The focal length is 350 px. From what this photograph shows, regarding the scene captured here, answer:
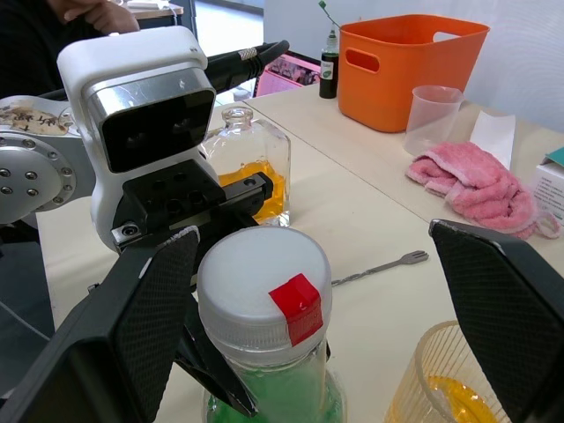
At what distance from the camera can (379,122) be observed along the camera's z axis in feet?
1.928

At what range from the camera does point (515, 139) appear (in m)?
0.567

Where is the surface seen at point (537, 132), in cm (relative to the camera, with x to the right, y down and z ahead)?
(43.8, -13.2, 58.3)

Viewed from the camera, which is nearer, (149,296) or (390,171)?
(149,296)

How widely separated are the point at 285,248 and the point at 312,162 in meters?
0.423

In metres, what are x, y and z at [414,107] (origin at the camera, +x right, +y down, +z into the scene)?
(0.199, -0.154, 0.514)

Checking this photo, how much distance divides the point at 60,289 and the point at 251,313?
1.024 ft

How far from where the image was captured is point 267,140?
32.9cm

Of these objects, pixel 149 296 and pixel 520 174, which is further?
pixel 520 174

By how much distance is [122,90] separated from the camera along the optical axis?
104mm

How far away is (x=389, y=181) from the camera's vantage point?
0.477m

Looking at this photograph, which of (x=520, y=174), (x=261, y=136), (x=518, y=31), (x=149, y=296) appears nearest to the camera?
(x=149, y=296)

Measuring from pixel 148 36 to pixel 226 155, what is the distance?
207 millimetres

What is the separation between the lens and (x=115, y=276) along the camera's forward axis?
6.7cm

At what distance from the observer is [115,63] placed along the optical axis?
4.07 inches

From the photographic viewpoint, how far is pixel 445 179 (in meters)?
0.452

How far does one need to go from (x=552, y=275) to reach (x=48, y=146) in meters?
0.218

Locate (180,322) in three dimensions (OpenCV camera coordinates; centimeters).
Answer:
(-2.4, 2.7, 8.1)

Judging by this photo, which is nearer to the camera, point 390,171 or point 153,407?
point 153,407

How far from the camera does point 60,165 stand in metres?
0.191

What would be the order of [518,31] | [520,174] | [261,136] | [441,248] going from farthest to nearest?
[518,31], [520,174], [261,136], [441,248]

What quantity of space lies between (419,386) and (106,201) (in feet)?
0.581

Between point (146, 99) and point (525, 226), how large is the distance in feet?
1.357
